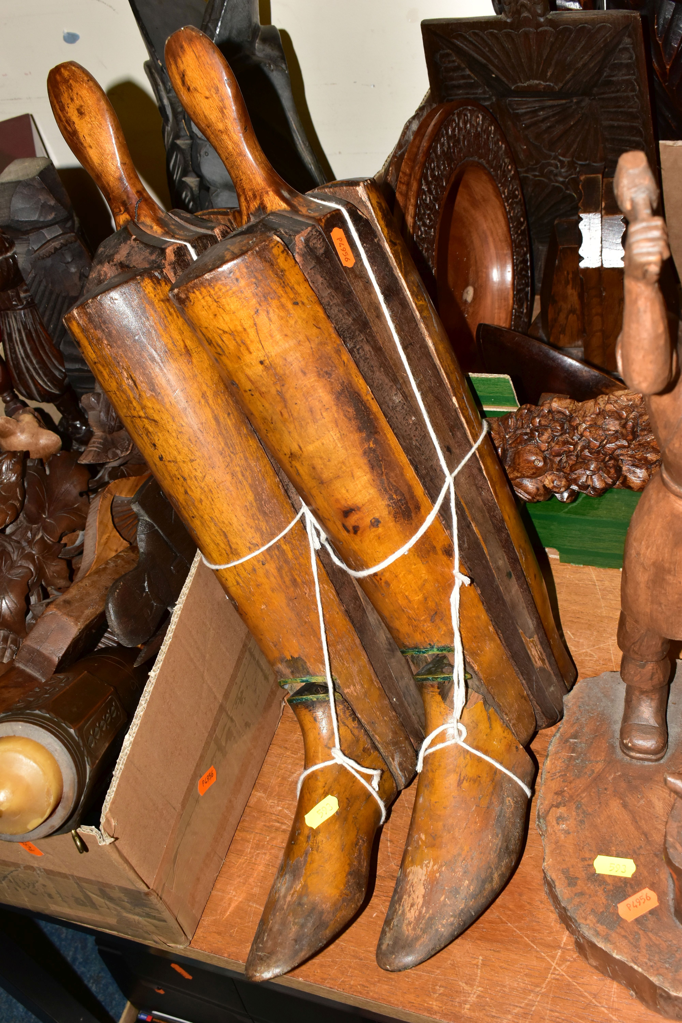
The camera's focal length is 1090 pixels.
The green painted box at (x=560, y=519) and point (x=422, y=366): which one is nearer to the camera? Point (x=422, y=366)
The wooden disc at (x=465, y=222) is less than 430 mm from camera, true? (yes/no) No
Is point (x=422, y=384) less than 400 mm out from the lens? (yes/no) No
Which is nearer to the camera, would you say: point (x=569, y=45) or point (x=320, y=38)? Point (x=569, y=45)
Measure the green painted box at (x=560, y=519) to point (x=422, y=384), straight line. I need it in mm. 235 mm
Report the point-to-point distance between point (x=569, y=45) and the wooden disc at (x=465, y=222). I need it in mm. 153 mm
